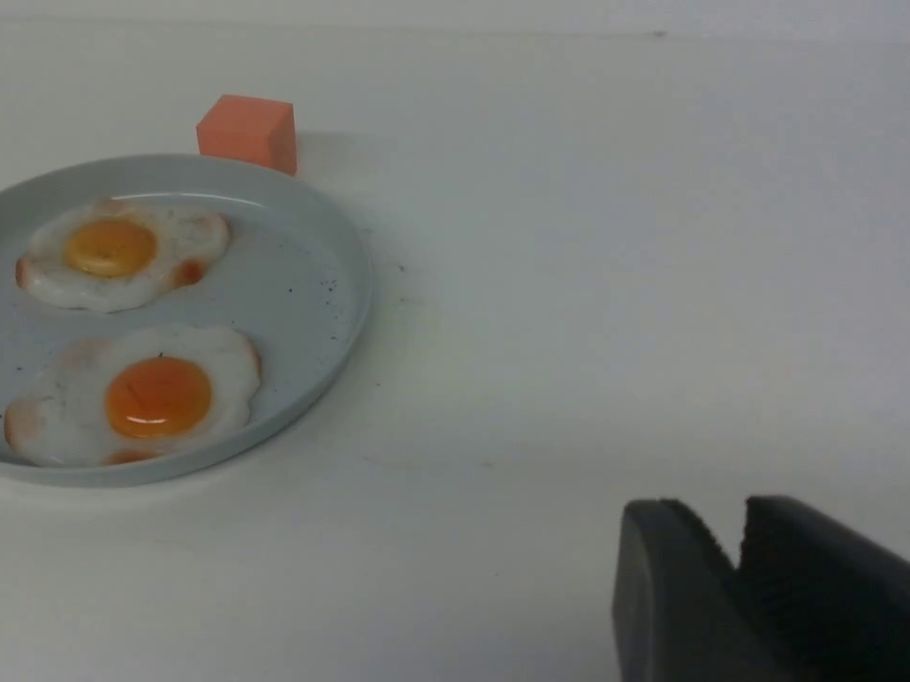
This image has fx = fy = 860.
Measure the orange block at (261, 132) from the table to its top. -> Its top is 3.7 cm up.
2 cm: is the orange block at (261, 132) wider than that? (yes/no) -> yes
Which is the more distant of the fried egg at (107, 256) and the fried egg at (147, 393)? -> The fried egg at (107, 256) is the more distant one.
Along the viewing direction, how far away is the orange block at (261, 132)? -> The depth is 38.5 cm.
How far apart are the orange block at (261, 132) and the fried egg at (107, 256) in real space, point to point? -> It comes to 8.8 cm.
